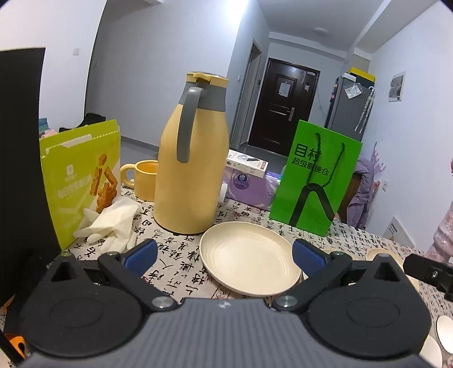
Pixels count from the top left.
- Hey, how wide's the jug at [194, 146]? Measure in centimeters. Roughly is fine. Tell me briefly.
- The real-world width of the jug at [194, 146] is close to 13 cm.
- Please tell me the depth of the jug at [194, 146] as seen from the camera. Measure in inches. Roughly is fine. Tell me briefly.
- The depth of the jug at [194, 146] is 14 in.
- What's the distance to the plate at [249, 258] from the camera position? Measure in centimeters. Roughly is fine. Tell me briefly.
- From where the picture was taken, the plate at [249, 258] is about 41 cm away.
